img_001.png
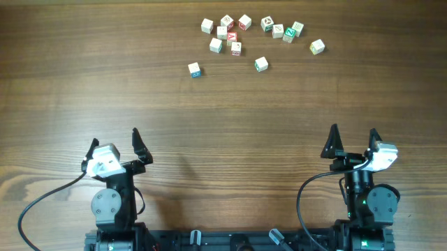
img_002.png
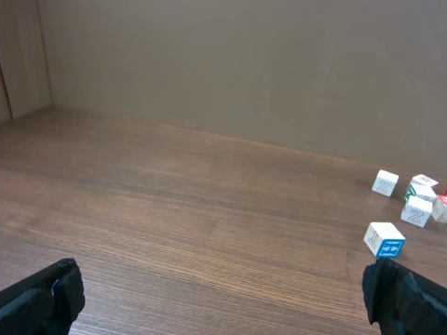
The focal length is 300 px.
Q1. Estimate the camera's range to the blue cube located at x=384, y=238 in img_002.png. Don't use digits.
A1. thirty-five centimetres

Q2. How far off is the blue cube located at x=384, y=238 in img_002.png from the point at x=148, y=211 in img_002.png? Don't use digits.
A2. twenty-nine centimetres

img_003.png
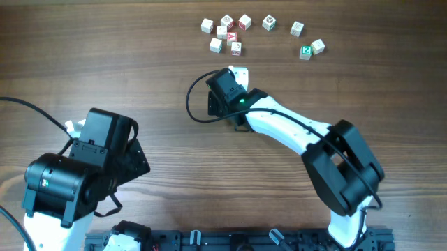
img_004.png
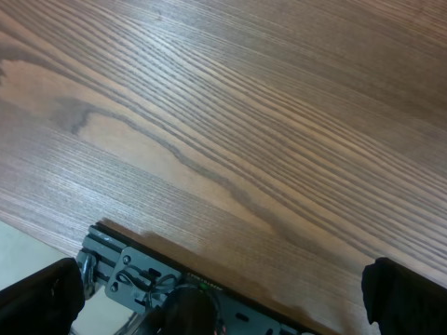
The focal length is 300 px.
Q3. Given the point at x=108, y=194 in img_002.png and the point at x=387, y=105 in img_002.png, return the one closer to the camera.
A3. the point at x=108, y=194 in img_002.png

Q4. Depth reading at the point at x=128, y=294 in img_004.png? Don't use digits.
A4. thirty-five centimetres

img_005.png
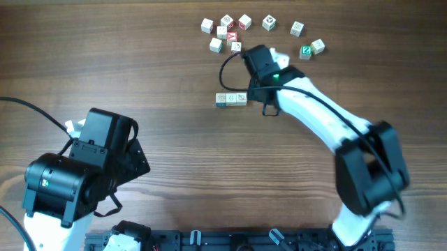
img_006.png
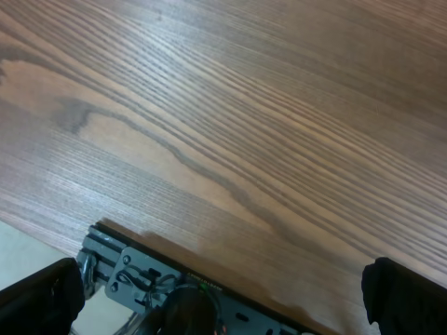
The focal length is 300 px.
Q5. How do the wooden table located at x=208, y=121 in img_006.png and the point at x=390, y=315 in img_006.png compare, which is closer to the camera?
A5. the point at x=390, y=315 in img_006.png

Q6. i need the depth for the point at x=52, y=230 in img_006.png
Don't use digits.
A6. thirty-eight centimetres

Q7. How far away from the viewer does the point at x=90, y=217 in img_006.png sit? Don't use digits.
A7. thirty-seven centimetres

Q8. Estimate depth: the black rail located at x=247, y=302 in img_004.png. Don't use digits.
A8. thirty-three centimetres

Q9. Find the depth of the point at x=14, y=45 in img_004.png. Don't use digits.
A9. thirty-seven centimetres

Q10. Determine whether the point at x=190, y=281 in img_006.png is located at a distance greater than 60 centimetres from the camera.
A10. no

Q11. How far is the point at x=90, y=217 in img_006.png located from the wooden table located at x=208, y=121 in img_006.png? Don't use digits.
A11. nineteen centimetres

